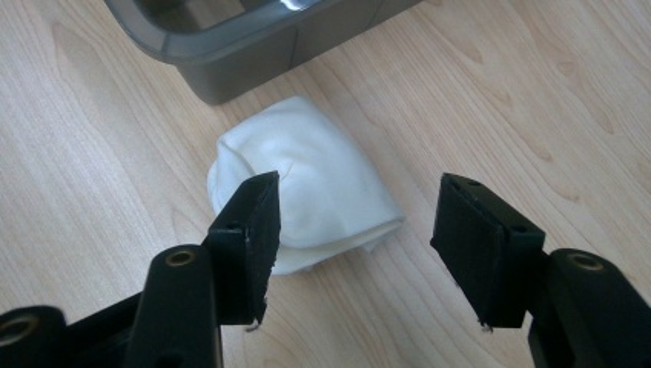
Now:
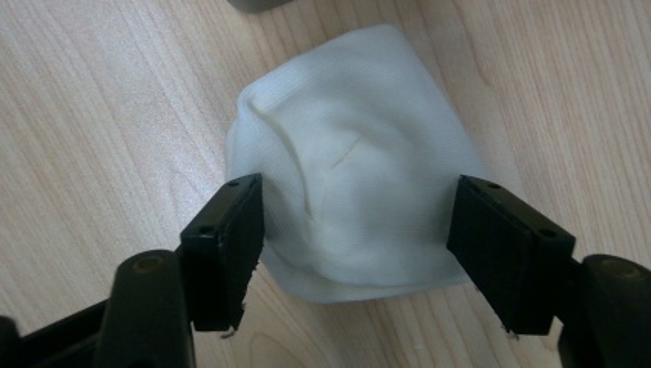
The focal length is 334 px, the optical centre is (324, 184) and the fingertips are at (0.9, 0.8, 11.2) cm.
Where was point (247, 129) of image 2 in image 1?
[225, 160]
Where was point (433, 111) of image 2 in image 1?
[338, 142]
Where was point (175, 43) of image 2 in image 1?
[170, 129]
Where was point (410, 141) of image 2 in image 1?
[329, 158]
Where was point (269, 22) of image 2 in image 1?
[228, 109]
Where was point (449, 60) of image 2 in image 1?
[345, 113]
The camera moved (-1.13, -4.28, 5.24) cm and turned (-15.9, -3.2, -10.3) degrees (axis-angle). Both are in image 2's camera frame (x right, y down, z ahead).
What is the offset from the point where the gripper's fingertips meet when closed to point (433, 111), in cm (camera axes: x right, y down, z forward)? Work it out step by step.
Match in image 1: (338, 142)
Lens distortion: small
Corrected for the turn = (338, 142) rotated by (15.9, 3.2, 10.3) degrees = (375, 47)
Shift in y = 47 - 111 = -64 px
Pixels from centre = 47 - 184 = -137 px
Depth = (focal length * move down - pixels from centre * move ahead) / shift = (334 * (-4.28) - (-137) * 5.24) / (-64) = (-1429.52 - (-717.88)) / (-64) = -711.64 / (-64) = 11.1 cm
Right of the camera = (x - centre x) * depth / focal length = (433 - 324) * 11.1 / 334 = 3.6 cm
Down from the camera = (y - centre y) * depth / focal length = (111 - 184) * 11.1 / 334 = -2.4 cm
From the fingertips = (right, down, depth) - fingertips = (3.6, -2.4, 11.1) - (0.9, 0.8, 11.2) = (2.7, -3.2, -0.1) cm
If I closed now, would that point be between the fingertips? no
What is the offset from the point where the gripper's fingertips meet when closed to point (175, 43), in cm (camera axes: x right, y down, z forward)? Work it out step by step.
Match in image 1: (170, 129)
Lens distortion: small
Corrected for the turn = (170, 129) rotated by (15.9, 3.2, 10.3) degrees = (200, 1)
Shift in y = 1 - 43 = -42 px
Pixels from centre = 1 - 184 = -183 px
Depth = (focal length * move down - pixels from centre * move ahead) / shift = (334 * (-4.28) - (-183) * 5.24) / (-42) = (-1429.52 - (-958.92)) / (-42) = -470.6 / (-42) = 11.2 cm
Right of the camera = (x - centre x) * depth / focal length = (175 - 324) * 11.2 / 334 = -5.0 cm
Down from the camera = (y - centre y) * depth / focal length = (43 - 184) * 11.2 / 334 = -4.7 cm
From the fingertips = (right, down, depth) - fingertips = (-5.0, -4.7, 11.2) - (0.9, 0.8, 11.2) = (-5.9, -5.5, 0.0) cm
If I closed now, would that point be between the fingertips? no
